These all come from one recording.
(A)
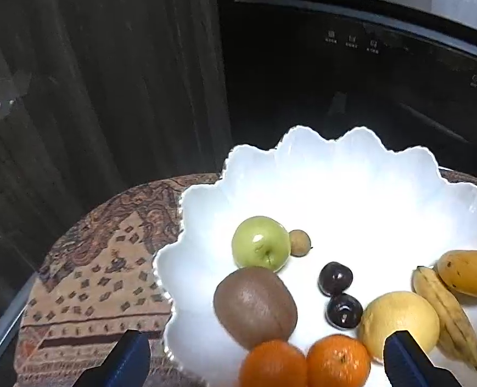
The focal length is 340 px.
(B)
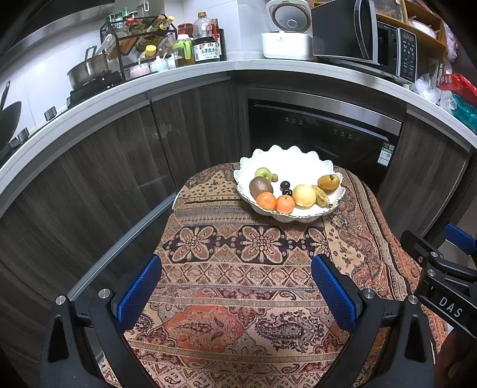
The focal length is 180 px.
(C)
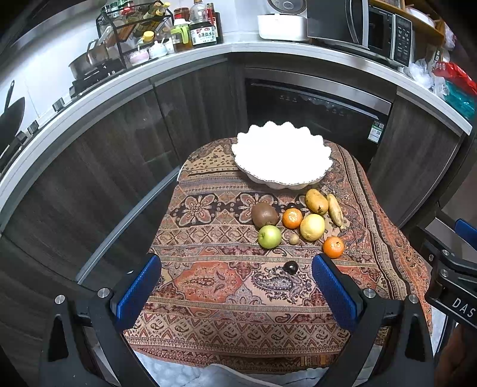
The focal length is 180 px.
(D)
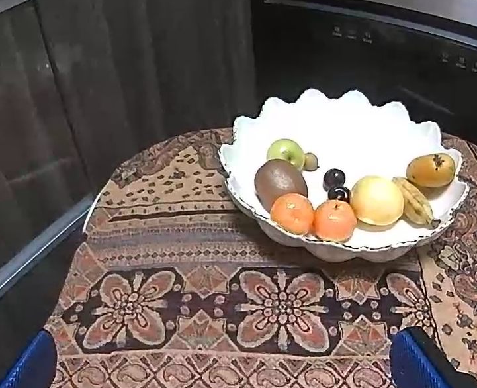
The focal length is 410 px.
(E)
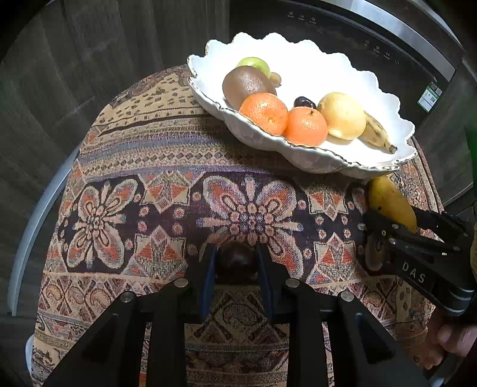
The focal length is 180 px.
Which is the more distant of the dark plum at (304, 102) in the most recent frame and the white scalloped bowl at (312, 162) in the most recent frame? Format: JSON {"answer": "dark plum"}
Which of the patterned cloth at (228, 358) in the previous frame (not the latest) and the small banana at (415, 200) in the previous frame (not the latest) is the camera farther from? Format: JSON {"answer": "small banana"}
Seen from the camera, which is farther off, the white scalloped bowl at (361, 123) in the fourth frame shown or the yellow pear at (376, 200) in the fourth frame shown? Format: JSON {"answer": "white scalloped bowl"}
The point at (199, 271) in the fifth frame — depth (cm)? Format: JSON {"answer_cm": 8.6}
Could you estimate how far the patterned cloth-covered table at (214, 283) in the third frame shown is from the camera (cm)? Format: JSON {"answer_cm": 33.5}
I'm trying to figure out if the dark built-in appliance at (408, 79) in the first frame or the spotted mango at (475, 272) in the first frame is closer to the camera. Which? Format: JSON {"answer": "spotted mango"}
